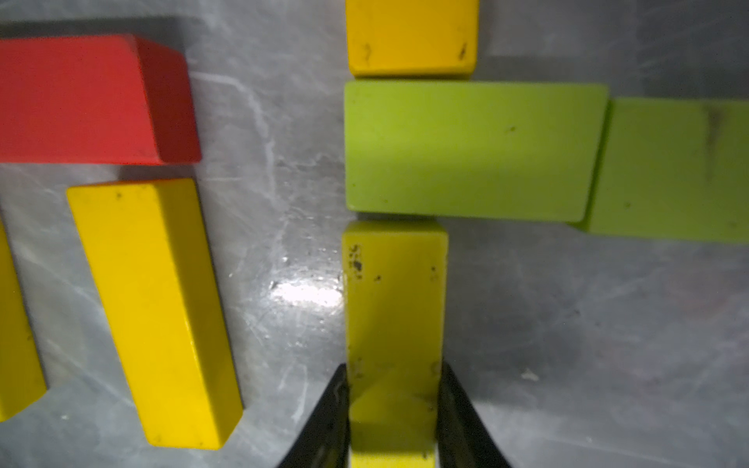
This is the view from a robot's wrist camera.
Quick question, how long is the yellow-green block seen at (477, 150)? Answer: 58 mm.
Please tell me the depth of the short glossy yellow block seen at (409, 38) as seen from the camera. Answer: 58 mm.
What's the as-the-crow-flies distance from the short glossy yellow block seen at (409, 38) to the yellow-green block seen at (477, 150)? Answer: 28 mm.
